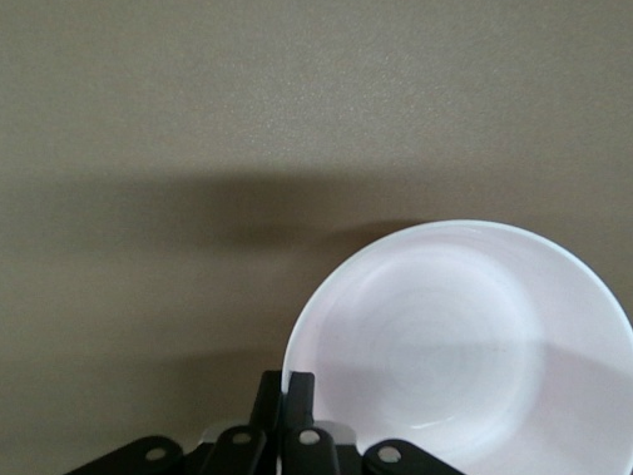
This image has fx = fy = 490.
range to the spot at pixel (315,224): 18.0 cm.
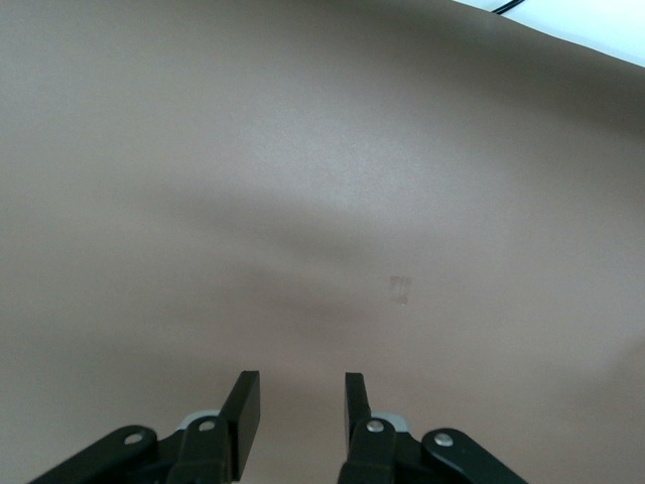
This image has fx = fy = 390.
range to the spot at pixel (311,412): 42.2 cm.
